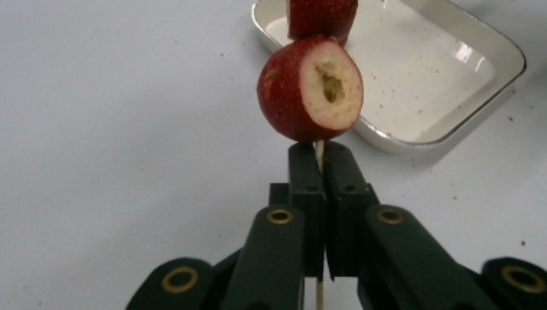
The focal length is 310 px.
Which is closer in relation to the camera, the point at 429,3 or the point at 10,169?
the point at 10,169

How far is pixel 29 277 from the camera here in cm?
12.5

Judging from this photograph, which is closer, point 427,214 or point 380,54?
point 427,214

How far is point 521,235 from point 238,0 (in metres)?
0.237

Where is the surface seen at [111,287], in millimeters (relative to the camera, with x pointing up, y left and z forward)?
(-52, 63, 125)

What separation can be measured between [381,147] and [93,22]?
0.667 ft

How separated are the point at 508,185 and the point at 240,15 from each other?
20.6cm

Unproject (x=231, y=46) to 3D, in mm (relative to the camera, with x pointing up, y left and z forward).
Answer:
(73, 28, 209)

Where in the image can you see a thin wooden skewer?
(319, 303)

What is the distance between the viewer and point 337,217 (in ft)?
0.231

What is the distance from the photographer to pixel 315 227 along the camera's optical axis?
0.240ft

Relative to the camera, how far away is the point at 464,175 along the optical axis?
6.66 inches

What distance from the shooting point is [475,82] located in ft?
0.687

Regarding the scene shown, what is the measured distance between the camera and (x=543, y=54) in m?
0.242

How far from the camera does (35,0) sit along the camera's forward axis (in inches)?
8.60

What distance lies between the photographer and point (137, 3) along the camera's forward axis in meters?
0.227

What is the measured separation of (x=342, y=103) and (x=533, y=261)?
14.2 centimetres
